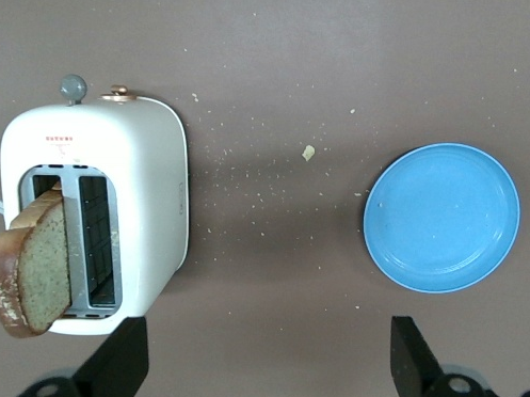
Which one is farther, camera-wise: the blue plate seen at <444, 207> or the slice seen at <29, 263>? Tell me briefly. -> That would be the blue plate.
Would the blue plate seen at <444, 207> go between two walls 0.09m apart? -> No
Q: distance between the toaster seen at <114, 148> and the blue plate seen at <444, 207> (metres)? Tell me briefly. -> I get 0.398m.
